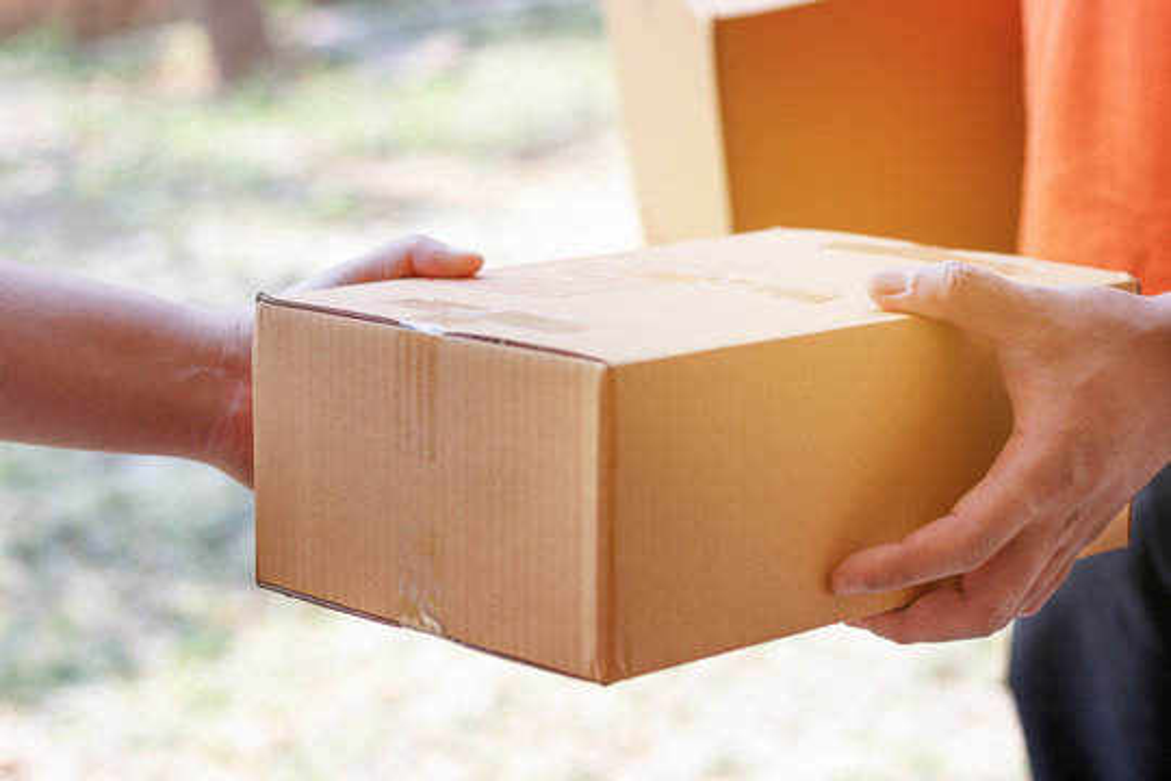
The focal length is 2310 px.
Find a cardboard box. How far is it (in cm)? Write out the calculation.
Position in the image: (619, 445)
Opposite edges: (261, 484), (1126, 283)
Span in the image = √((1126 - 261)² + (484 - 283)²) = 888 px
Real span ≈ 31.0 cm
Distance = focal length · real span / span in the image = 2310 · 31.0 / 888 = 80.6 cm
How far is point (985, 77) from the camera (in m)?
1.14
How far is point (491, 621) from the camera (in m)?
0.80
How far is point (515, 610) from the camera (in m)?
0.79
